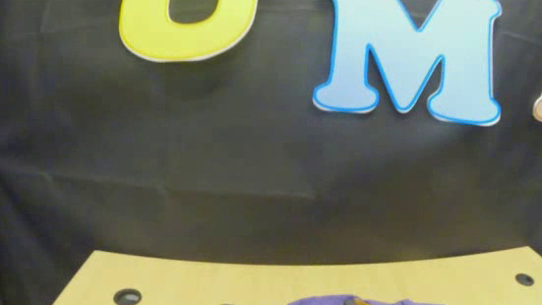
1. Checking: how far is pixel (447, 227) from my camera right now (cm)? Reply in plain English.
The depth at pixel (447, 227) is 64.2 centimetres.
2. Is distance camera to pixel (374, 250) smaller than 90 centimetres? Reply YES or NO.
YES.
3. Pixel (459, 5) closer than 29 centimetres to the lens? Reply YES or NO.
NO.
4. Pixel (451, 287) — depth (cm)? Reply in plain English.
From the lens, pixel (451, 287) is about 54.8 centimetres away.
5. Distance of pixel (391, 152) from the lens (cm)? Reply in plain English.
Judging by eye, pixel (391, 152) is 59.1 centimetres from the camera.
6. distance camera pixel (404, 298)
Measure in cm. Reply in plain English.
Pixel (404, 298) appears at a camera distance of 53.7 centimetres.
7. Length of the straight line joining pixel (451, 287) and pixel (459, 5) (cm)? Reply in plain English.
Taking depth into account, pixel (451, 287) and pixel (459, 5) are 67.6 centimetres apart.
